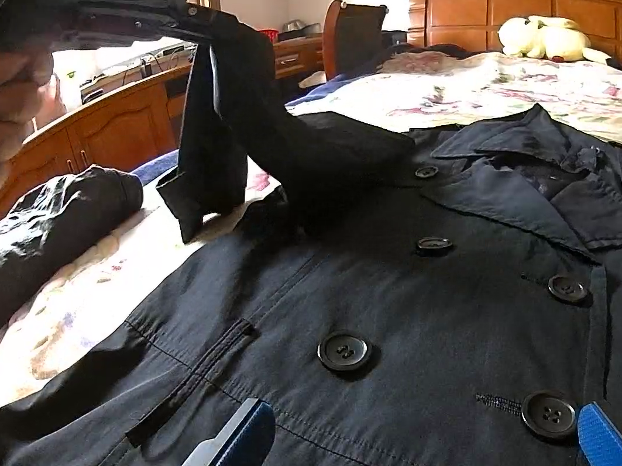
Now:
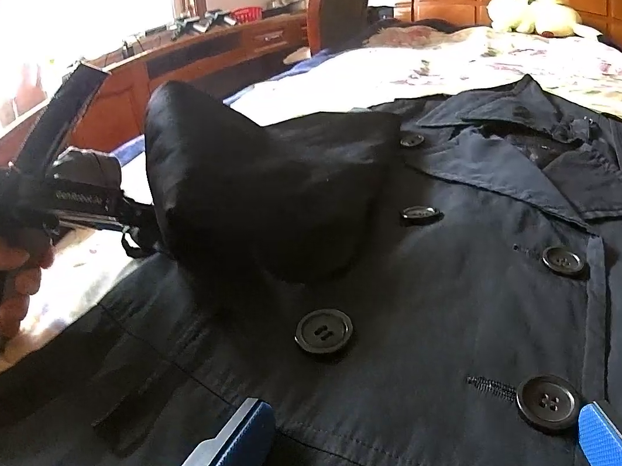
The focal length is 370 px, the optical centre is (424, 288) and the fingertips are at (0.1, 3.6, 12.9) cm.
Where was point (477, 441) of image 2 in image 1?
[485, 449]
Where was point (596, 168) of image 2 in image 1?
[602, 197]
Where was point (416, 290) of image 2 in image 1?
[431, 314]
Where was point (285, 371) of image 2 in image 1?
[308, 385]
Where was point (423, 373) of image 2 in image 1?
[436, 389]
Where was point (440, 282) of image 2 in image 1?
[453, 307]
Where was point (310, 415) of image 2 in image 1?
[331, 424]
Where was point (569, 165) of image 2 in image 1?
[576, 195]
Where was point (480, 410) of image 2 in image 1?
[487, 421]
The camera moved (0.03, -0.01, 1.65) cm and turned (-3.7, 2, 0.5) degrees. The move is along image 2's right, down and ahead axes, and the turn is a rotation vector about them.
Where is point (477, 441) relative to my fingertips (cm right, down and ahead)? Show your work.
In image 1: (485, 449)
Lens distortion: too large to triangulate
Estimated depth ≈ 12.1 cm
Right of the camera ≈ 1.9 cm
Down from the camera ≈ 5.4 cm
Offset = (right, down, depth) − fingertips = (1.9, 5.4, 12.1) − (0.1, 3.6, 12.9) = (1.8, 1.8, -0.8) cm
Would closing now pinch that exact spot? maybe
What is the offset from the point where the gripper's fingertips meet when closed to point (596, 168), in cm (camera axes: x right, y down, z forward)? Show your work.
In image 1: (602, 197)
Lens distortion: too large to triangulate
Estimated depth ≈ 27.2 cm
Right of the camera ≈ 14.3 cm
Down from the camera ≈ -10.1 cm
Offset = (right, down, depth) − fingertips = (14.3, -10.1, 27.2) − (0.1, 3.6, 12.9) = (14.2, -13.7, 14.3) cm
Would closing now pinch that exact spot? no
